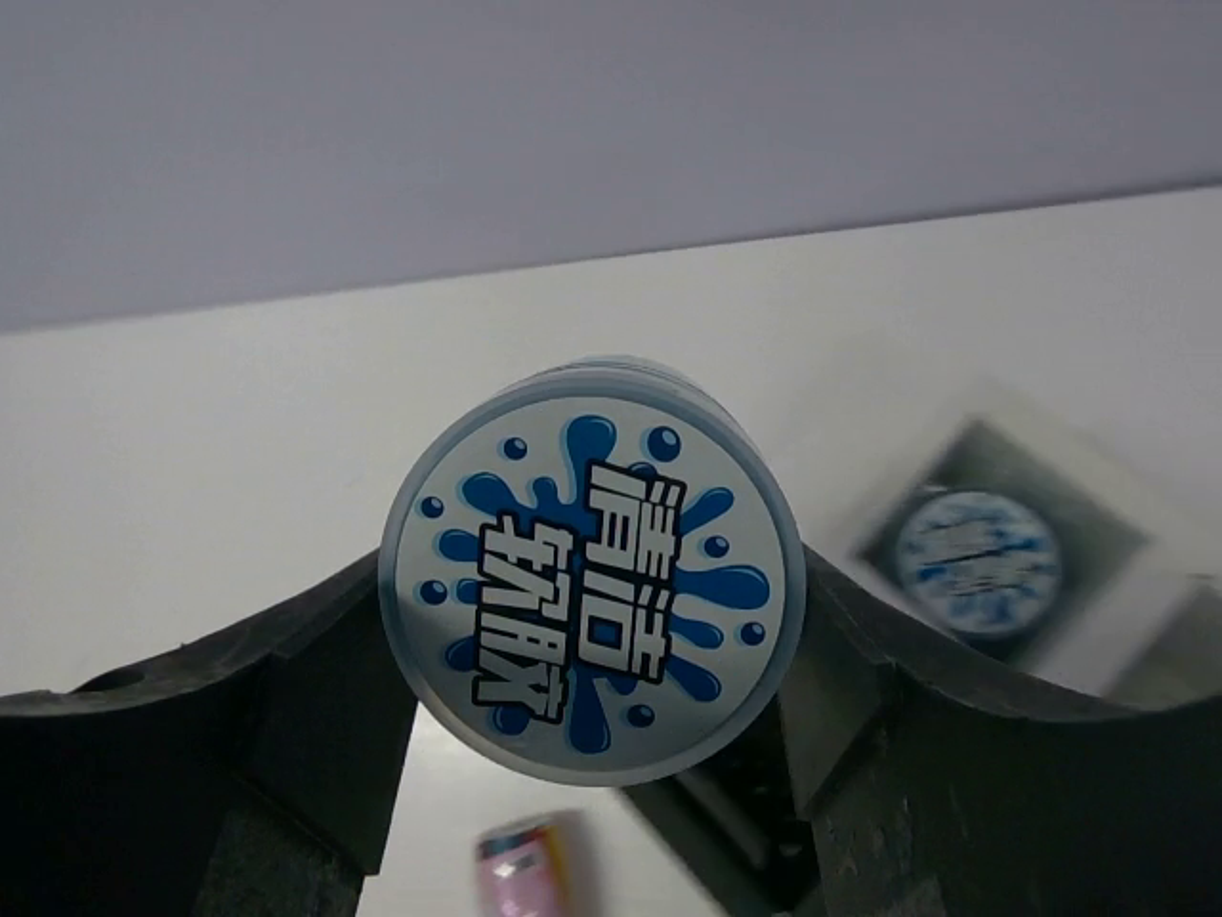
1. Set the gripper width for the round blue-white patterned roll at (592, 568): how wide is it (cm)? Roughly is fine. Leave out the unit.
6
